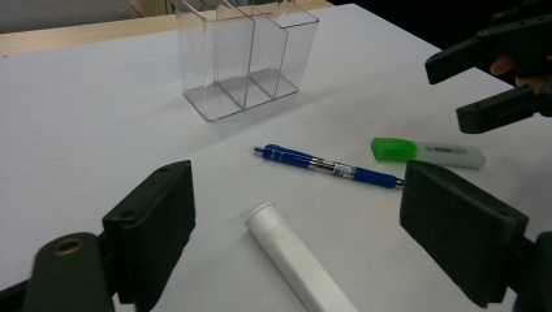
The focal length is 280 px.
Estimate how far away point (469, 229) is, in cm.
6.8
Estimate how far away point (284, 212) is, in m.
0.224
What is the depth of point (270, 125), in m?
0.293
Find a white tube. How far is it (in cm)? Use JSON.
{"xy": [323, 297], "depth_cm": 16.5}
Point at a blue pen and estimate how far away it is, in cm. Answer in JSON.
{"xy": [272, 152], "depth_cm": 25.5}
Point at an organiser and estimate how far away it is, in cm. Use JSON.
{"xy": [244, 40], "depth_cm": 23.7}
